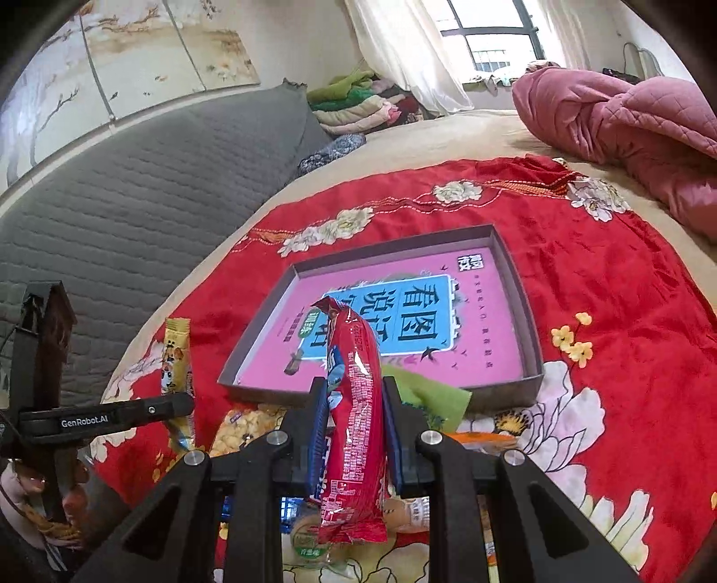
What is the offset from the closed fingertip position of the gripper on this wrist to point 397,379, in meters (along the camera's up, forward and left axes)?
(-0.007, 0.052, -0.027)

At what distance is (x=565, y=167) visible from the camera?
1.091 ft

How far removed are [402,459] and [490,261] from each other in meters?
0.29

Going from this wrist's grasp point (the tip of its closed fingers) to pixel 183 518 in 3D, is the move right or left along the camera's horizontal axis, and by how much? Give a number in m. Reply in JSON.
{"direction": "left", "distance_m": 0.040}

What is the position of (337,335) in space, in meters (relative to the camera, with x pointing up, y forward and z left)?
(-0.009, 0.123, 0.008)

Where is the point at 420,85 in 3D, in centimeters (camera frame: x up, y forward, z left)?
(204.2, 178.4, -57.8)

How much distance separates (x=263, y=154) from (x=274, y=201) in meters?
0.39

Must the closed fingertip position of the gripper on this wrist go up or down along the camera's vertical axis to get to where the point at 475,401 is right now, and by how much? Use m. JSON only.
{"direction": "down", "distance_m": 0.025}

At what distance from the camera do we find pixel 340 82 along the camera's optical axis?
1.38 metres

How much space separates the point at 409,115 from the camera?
1.53 meters

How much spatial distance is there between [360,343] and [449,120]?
5.088ft

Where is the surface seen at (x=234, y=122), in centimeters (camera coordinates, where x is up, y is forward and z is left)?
(84.6, 91.3, 53.6)

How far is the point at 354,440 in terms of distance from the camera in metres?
0.09

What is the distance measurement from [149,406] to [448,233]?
1.179ft

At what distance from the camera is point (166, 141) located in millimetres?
637

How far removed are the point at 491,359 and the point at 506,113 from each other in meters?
1.53

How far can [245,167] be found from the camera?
952mm

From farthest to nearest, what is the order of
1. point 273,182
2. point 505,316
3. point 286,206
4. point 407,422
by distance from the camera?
point 273,182 → point 286,206 → point 505,316 → point 407,422

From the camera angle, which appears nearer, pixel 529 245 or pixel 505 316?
pixel 505 316

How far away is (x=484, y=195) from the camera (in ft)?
1.34

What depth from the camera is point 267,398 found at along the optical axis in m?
0.24

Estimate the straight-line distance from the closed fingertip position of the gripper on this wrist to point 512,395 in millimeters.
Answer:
115

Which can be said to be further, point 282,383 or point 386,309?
point 386,309

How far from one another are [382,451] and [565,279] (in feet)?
0.84

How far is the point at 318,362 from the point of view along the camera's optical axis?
0.28m

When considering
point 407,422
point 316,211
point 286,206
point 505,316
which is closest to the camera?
point 407,422

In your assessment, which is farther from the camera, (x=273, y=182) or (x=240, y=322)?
(x=273, y=182)
